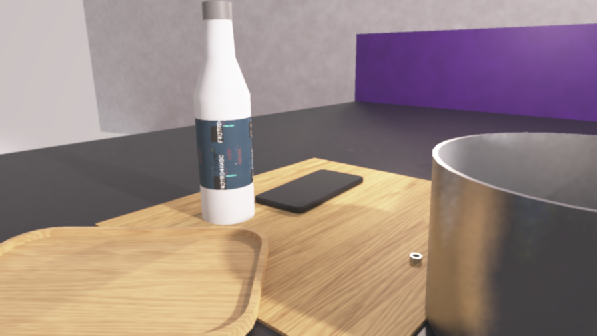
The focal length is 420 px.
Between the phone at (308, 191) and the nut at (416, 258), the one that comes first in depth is the nut.
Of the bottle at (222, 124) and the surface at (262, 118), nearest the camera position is the bottle at (222, 124).
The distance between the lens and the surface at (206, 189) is 453 mm.
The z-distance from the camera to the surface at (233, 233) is 422 mm.
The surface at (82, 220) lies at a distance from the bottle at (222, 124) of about 207 mm.
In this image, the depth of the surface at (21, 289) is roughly 328 mm.
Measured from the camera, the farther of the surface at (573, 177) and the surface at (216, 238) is the surface at (216, 238).
